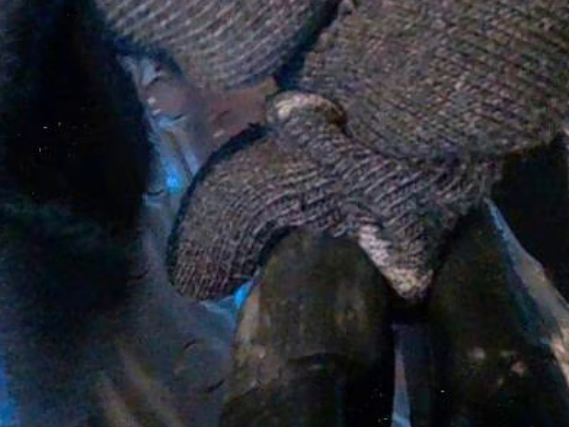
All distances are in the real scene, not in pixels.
### Distance, pixel [460, 222] to pixel [285, 104]? A rough figure will do.
1 inch

### Depth estimate for pixel [466, 126], please. A rough figure will do.
2 inches

### Along the viewing direction, how far away is pixel [460, 222]? A rough figure will do.
3 inches

### In this photo, does pixel [342, 212] lie less than 5 inches from the point the shot was taken from? Answer yes or no.
yes

